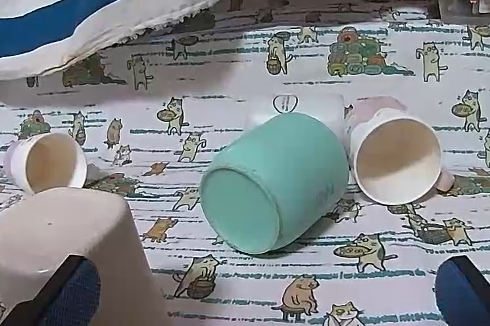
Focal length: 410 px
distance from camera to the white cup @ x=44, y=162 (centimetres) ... 39.8
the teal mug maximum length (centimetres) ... 11.7
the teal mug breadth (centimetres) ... 8.2
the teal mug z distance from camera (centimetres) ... 26.5
